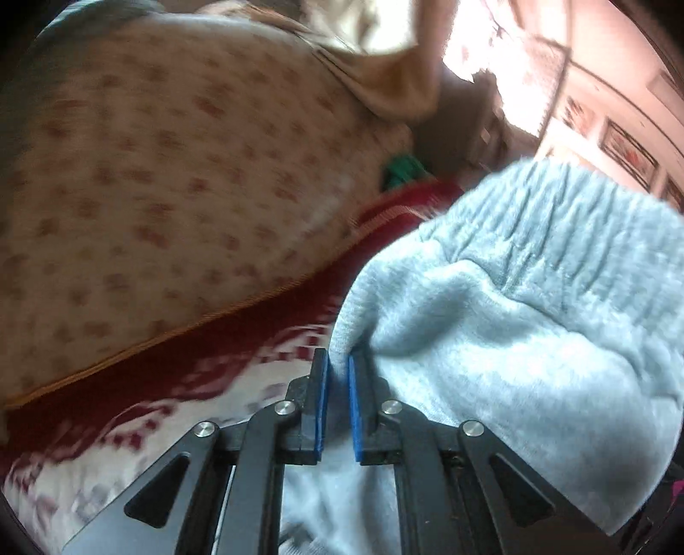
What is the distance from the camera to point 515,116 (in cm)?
120.0

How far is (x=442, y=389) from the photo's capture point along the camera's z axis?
0.097 m

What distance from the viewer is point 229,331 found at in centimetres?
37.5

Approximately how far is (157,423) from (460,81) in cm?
127.3

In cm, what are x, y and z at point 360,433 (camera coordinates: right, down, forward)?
(0.6, 4.2, 6.7)

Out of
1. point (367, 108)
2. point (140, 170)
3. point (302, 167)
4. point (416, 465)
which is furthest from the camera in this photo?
point (367, 108)

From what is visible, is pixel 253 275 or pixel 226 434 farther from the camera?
pixel 253 275

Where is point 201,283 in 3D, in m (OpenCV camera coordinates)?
(-0.206, -0.007, 0.350)

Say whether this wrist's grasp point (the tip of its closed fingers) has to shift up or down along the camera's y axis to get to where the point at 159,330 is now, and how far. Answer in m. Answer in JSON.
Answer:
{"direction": "down", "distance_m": 0.026}

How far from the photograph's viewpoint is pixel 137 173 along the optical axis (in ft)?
0.838

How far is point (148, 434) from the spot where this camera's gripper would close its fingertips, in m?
0.281

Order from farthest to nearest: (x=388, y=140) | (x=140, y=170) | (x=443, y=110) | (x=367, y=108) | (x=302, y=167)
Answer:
(x=443, y=110)
(x=388, y=140)
(x=367, y=108)
(x=302, y=167)
(x=140, y=170)

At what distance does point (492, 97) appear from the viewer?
30.00 inches

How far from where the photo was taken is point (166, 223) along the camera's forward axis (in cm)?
30.4

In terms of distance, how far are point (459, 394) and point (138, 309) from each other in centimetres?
37.7

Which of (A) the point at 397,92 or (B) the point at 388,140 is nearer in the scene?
(A) the point at 397,92

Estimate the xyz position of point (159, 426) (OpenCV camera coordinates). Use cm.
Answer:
(-21.9, 16.8, 22.9)

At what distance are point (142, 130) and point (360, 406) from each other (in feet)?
1.359

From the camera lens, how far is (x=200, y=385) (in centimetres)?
29.5

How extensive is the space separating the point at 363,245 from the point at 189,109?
1.366 ft

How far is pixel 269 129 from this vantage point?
0.399m

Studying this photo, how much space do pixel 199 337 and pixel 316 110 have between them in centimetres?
47.6

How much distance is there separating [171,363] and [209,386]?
0.238ft

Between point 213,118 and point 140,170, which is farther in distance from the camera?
point 213,118

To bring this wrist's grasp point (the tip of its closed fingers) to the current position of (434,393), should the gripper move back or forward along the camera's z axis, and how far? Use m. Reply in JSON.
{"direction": "back", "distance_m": 0.032}

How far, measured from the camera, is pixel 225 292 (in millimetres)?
380

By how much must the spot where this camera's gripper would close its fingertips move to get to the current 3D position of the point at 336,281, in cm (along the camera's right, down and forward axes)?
(-0.9, -4.6, 38.6)
